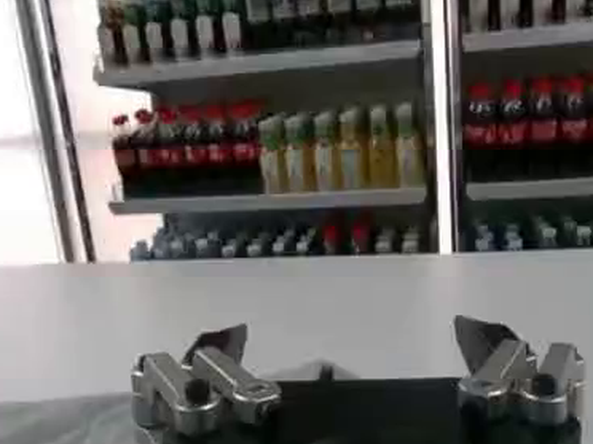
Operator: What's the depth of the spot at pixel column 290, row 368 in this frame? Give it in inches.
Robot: 14.7
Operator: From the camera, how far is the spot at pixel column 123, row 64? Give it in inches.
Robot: 59.0
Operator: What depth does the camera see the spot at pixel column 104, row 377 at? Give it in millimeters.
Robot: 393
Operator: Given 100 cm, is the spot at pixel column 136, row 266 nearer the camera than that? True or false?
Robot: True
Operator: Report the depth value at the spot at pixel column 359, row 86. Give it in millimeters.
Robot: 1630
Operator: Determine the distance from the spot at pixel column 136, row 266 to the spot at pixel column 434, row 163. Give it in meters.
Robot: 0.757
